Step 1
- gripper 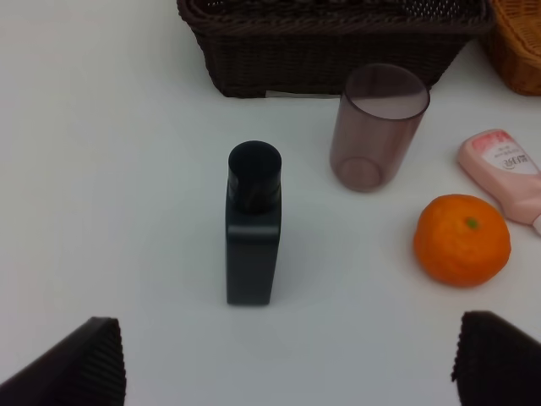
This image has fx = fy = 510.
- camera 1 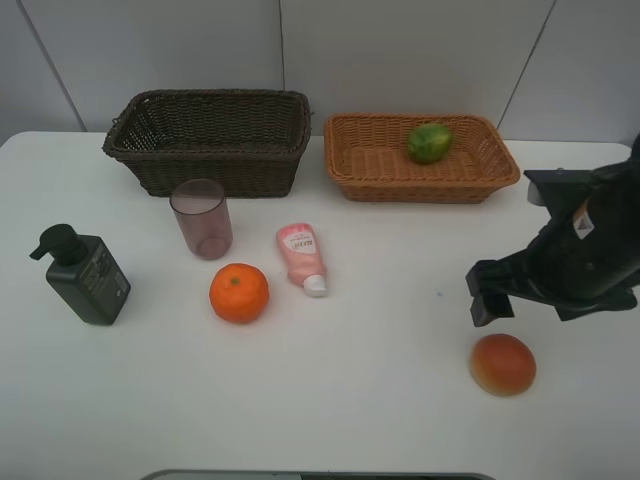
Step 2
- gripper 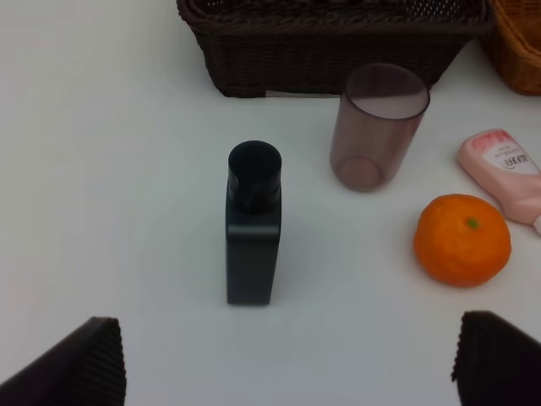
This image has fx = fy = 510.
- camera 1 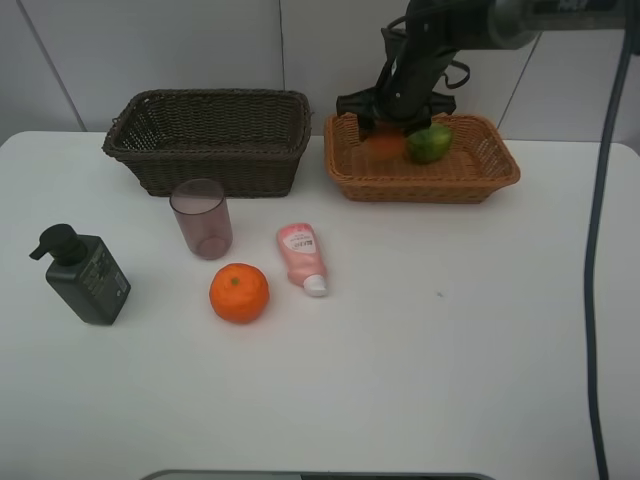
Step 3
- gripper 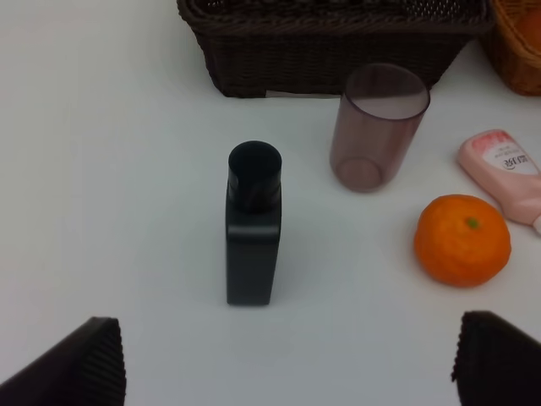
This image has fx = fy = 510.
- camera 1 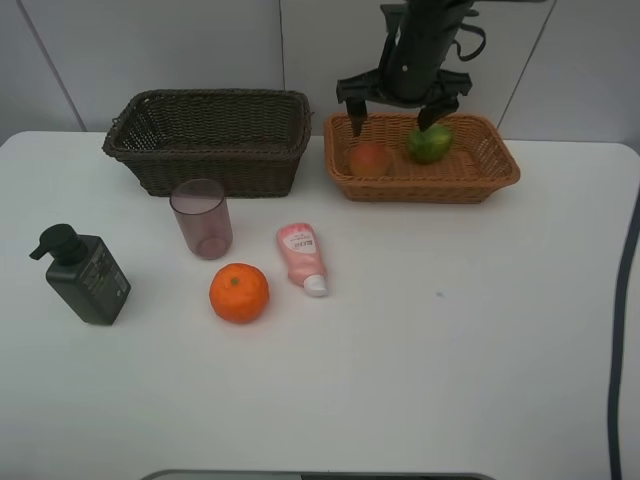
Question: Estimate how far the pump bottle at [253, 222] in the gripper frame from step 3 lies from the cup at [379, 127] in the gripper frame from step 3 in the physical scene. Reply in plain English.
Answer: ~0.146 meters

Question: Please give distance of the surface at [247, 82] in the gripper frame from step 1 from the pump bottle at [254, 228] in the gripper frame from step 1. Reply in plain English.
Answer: My estimate is 0.254 meters.

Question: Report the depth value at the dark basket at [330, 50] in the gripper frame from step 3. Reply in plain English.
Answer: 0.476 meters.

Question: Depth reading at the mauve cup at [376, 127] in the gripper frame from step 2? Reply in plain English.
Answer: Around 0.388 meters.

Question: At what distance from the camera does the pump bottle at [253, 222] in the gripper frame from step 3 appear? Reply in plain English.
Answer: Looks like 0.297 meters.

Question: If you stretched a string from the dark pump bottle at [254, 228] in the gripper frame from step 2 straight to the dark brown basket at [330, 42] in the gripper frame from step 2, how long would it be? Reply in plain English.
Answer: About 0.244 meters.

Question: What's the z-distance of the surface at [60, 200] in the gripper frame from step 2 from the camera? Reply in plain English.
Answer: That's 0.441 meters.

